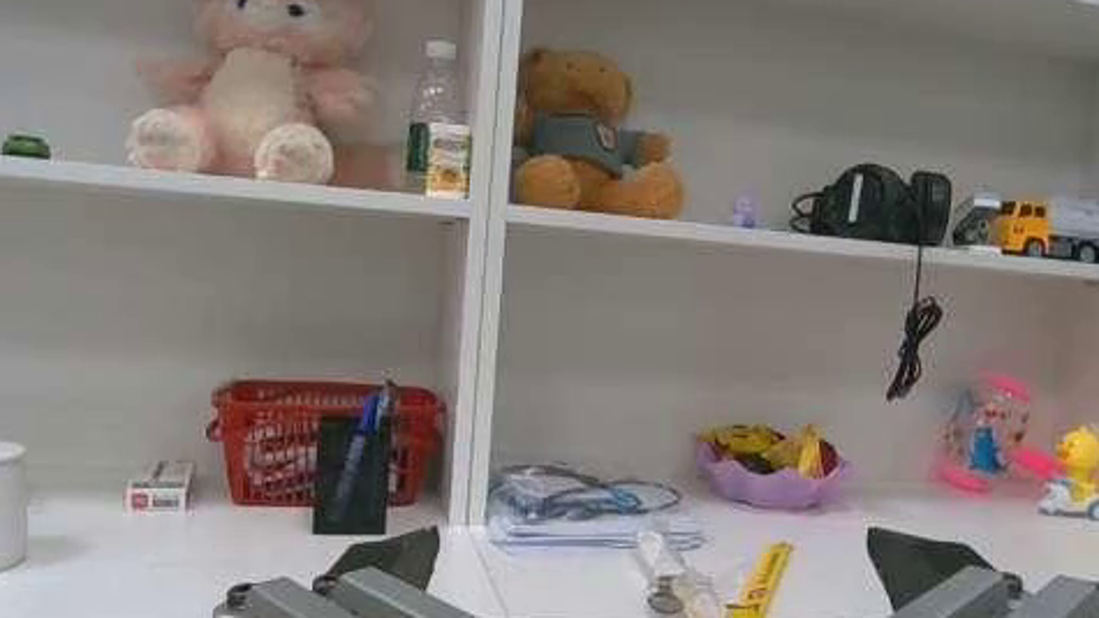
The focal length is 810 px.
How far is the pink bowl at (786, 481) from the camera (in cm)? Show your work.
True size ≈ 17.7 cm
Edge pixels: (701, 471), (841, 488)
Apparent size = √((841 − 701)² + (488 − 471)²) = 141 px
Distance from the camera = focal length × true size ÷ apparent size = 810 × 17.7 ÷ 141 = 101.7 cm
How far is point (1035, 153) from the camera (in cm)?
124.4
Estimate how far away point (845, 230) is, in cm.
98.1
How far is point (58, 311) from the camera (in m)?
0.87
